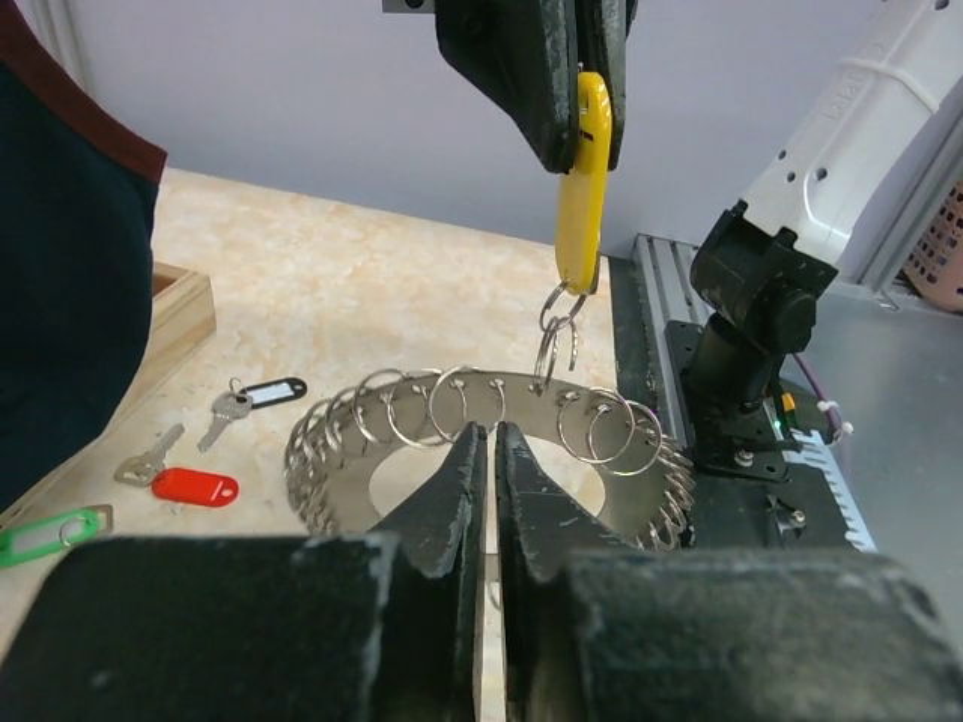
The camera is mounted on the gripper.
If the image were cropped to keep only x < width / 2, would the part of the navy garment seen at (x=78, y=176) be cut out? no
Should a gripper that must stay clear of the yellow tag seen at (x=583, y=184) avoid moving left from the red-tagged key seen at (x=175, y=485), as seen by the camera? no
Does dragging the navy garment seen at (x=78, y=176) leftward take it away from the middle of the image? yes
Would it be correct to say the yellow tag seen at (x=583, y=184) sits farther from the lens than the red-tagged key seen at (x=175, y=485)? no
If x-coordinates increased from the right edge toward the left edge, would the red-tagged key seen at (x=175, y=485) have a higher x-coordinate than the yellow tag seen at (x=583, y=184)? yes
